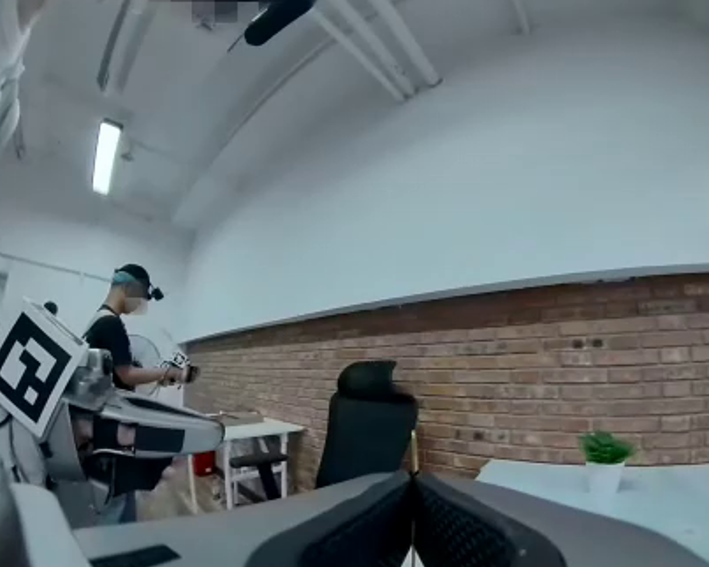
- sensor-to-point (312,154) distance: 2.14 m.
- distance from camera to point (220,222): 3.25 m.
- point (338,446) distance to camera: 1.05 m.
